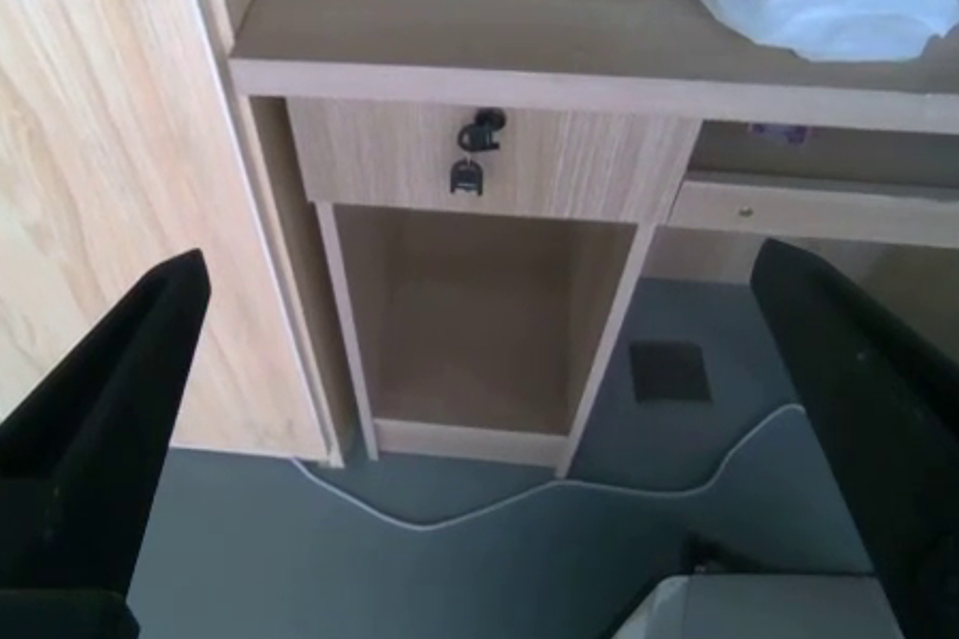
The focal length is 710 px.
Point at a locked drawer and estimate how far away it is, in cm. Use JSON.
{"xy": [391, 154], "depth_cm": 53.3}
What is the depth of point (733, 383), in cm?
108.5
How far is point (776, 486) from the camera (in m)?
0.998
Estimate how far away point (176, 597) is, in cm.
91.3
